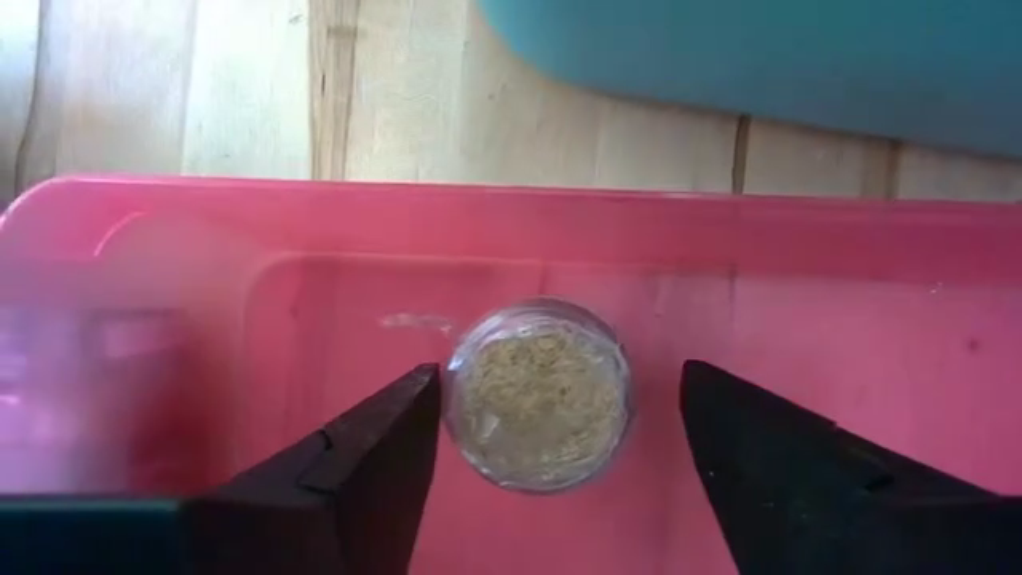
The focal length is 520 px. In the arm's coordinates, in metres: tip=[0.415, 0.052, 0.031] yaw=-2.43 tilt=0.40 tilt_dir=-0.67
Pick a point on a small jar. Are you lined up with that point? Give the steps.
Small jar: pixel (537, 382)
Where the gripper would land: (563, 382)
Error right in the image ≈ -0.004 m
Error up in the image ≈ 0.001 m
Image right, in the arm's axes = (cos(yaw), sin(yaw)) = (cos(-2.43), sin(-2.43)) = (-0.757, -0.653)
Image up, in the arm's axes = (-sin(yaw), cos(yaw)) = (0.653, -0.757)
Move = error right × image right + error up × image up = -0.004 × (-0.757, -0.653) + 0.001 × (0.653, -0.757) = (0.004, 0.002) m
Target = tip + move = (0.415, 0.052) + (0.004, 0.002) = (0.419, 0.054) m
Length of the move = √(0.004² + 0.002²) = 0.004 m
Lined up (within 0.02 m)? 0.004 < 0.02, so yes
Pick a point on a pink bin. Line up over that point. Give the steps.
Pink bin: pixel (321, 281)
Where the gripper would land: (563, 382)
Error right in the image ≈ -0.073 m
Error up in the image ≈ 0.024 m
Image right, in the arm's axes = (cos(yaw), sin(yaw)) = (cos(-2.43), sin(-2.43)) = (-0.757, -0.653)
Image up, in the arm's axes = (-sin(yaw), cos(yaw)) = (0.653, -0.757)
Move = error right × image right + error up × image up = -0.073 × (-0.757, -0.653) + 0.024 × (0.653, -0.757) = (0.071, 0.030) m
Target = tip + move = (0.415, 0.052) + (0.071, 0.030) = (0.486, 0.082) m
Length of the move = √(0.071² + 0.030²) = 0.077 m
Already lined up (within 0.02 m)? 0.077 ≥ 0.02, so no
